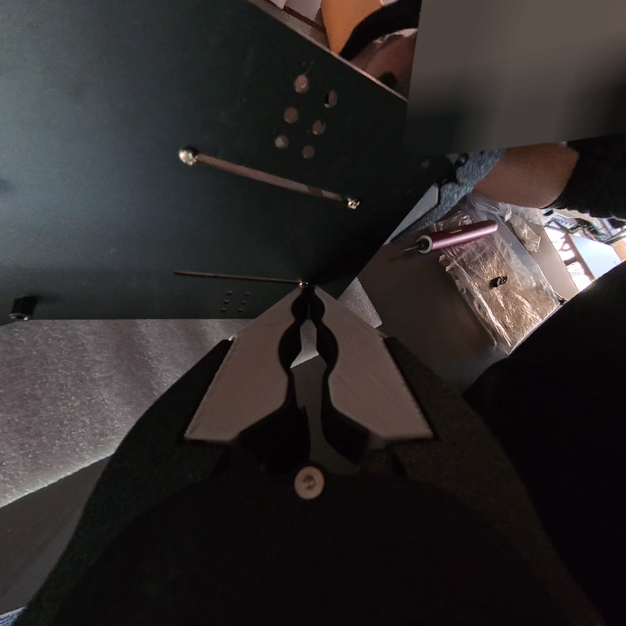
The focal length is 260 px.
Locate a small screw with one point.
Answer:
(304,284)

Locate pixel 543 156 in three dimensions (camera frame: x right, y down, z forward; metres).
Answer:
(0.226, -0.154, 0.258)

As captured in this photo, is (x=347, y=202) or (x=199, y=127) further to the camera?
(x=347, y=202)

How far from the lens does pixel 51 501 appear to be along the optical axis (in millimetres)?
107

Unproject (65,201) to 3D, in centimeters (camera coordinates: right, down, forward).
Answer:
(-7.8, -3.5, 8.3)

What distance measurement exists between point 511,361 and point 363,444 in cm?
24.2

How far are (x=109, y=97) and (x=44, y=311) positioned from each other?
9.7 centimetres

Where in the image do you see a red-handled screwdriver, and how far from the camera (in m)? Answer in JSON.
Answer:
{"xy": [457, 233], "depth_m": 0.303}

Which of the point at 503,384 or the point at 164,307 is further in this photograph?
the point at 503,384

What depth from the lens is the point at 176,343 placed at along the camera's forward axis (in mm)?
148

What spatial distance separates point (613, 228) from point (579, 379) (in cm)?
428.7

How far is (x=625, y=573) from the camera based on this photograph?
12.2cm

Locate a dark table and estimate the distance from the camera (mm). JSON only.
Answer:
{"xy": [423, 321], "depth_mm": 248}

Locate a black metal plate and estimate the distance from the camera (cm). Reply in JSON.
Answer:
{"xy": [135, 135], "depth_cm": 7.4}

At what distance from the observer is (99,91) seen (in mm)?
64

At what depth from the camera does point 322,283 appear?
0.526ft

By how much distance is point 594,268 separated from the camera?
1.690 m

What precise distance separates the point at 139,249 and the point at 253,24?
0.081m

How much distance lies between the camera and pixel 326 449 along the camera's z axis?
0.537 feet

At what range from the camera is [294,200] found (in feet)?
0.337

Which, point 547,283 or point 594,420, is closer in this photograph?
point 594,420
